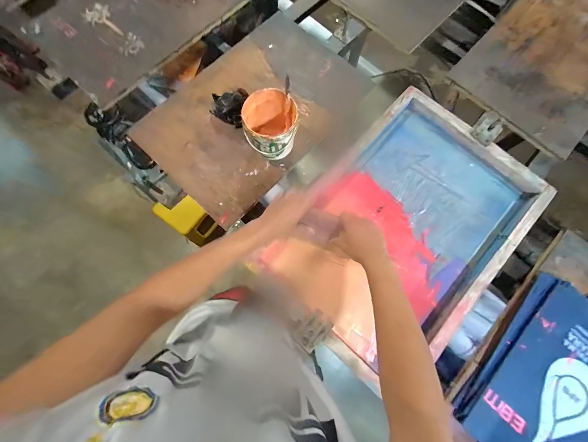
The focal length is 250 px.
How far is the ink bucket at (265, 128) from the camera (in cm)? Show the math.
Edges: (269, 87), (269, 160)
Real size ≈ 18.0 cm
Apparent size = 160 - 87 = 73 px
Depth = focal length × real size / apparent size = 250 × 18.0 / 73 = 61.6 cm
